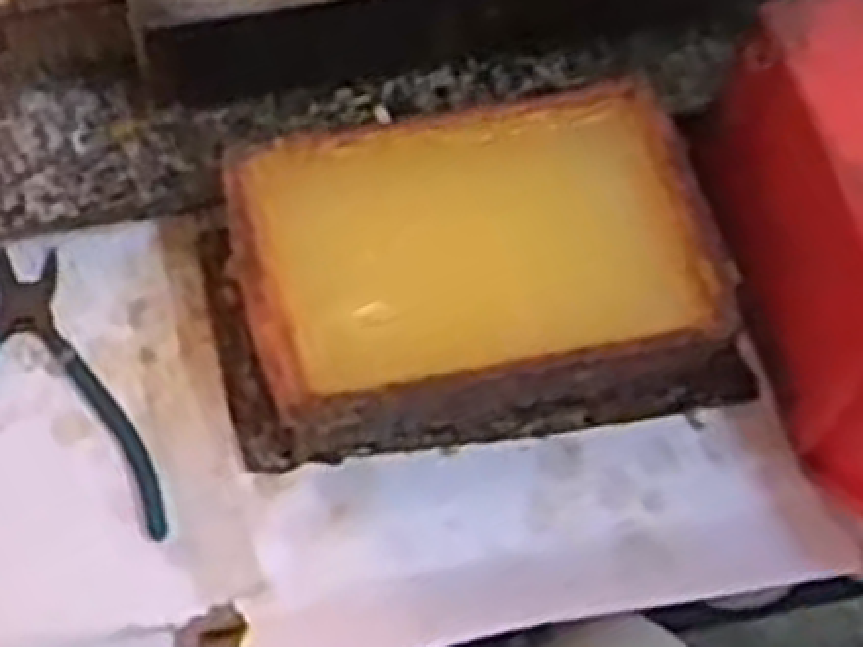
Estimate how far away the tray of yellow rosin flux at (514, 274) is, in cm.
68.4
